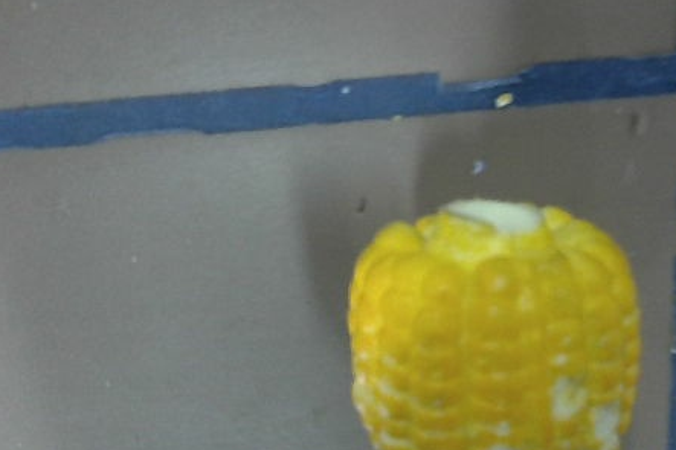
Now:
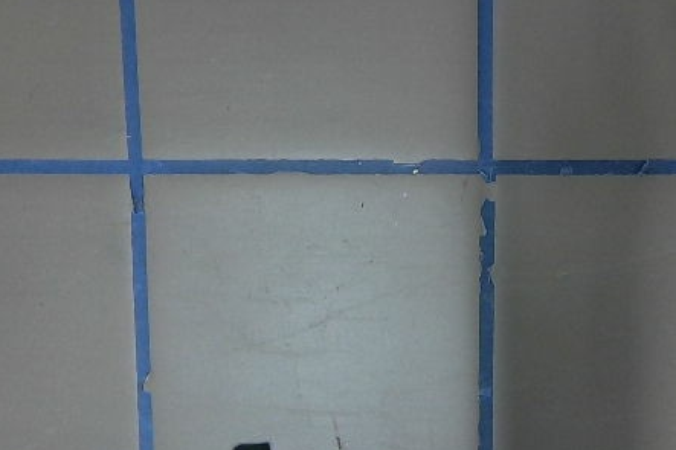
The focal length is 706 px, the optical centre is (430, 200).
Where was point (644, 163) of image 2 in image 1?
out of view
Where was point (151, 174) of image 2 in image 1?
out of view
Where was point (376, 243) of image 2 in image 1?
hidden
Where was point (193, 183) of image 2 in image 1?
out of view
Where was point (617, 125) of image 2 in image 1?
out of view
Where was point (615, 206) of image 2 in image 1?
out of view
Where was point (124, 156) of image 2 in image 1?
out of view
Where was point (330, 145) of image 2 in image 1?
[230, 56]
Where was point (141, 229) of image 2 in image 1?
out of view
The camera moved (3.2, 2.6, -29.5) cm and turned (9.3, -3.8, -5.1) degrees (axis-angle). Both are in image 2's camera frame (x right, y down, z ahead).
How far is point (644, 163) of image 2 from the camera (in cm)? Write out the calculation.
In image 1: out of view, so can't triangulate
Depth ≈ 46.5 cm
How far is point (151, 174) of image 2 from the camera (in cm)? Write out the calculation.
In image 1: out of view, so can't triangulate
Depth ≈ 48.1 cm
